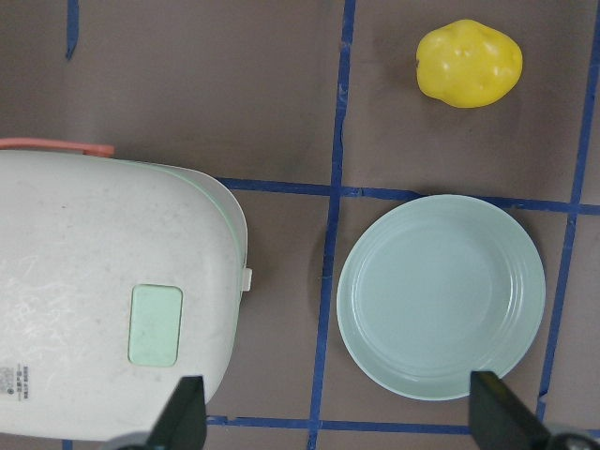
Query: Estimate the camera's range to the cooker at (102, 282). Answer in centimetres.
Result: 22.7 centimetres.
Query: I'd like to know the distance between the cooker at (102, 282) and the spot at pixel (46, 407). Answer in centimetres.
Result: 7.8 centimetres.
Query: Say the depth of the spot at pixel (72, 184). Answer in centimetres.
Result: 22.5 centimetres.
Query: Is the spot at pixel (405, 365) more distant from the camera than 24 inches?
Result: Nope.
